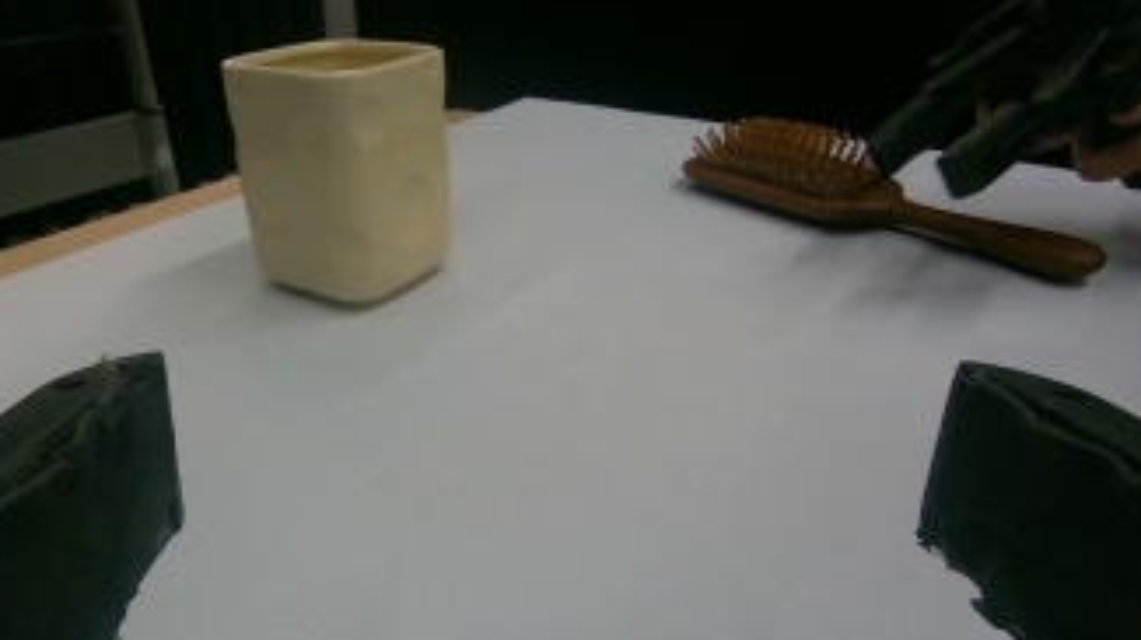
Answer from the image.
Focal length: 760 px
If this photo were mirrored left to right, would the brush @ (820, 162) end up on the right half?
no
Answer false or true: the brush @ (820, 162) is to the left of the cup @ (337, 162).
false
Suppose the cup @ (337, 162) gets nudged to the right in the picture; would it end up more centred?
yes
